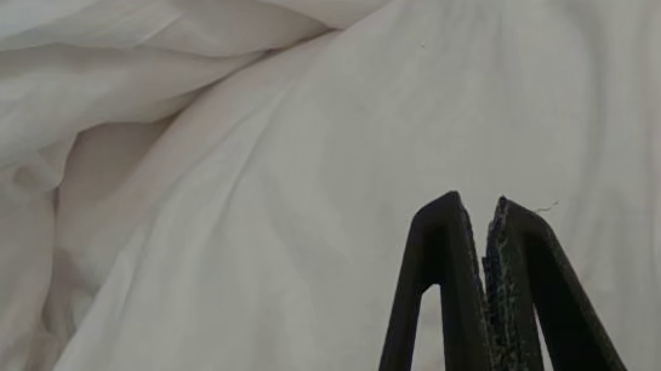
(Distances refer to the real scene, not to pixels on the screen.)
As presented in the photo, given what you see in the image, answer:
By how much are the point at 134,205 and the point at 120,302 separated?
0.181ft

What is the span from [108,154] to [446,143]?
0.177 metres

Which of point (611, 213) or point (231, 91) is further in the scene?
point (231, 91)

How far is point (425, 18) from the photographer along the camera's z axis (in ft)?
1.358

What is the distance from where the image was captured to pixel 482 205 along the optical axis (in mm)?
319

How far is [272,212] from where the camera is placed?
35.6cm

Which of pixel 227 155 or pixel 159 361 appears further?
pixel 227 155

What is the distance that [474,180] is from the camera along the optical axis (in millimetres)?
327

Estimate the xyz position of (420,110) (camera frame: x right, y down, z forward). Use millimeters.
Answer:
(42, -33, 359)

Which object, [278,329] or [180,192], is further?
[180,192]

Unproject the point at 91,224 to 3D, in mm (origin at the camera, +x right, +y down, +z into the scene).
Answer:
(-112, 20, 389)

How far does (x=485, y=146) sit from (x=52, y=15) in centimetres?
18.4

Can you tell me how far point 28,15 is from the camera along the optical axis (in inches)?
13.11

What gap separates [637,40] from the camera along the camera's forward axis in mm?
345

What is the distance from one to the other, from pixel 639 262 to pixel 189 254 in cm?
19.5

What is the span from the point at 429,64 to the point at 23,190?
19.2 centimetres

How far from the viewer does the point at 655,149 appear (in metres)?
0.312

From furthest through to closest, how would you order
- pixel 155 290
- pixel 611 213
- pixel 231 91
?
pixel 231 91, pixel 155 290, pixel 611 213

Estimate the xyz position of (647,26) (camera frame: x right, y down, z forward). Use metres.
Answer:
(0.144, -0.073, 0.350)

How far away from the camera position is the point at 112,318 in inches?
13.60

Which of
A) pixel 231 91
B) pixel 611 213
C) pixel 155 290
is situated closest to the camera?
pixel 611 213

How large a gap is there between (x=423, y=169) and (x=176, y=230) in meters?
0.119

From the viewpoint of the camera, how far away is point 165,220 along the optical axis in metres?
0.377
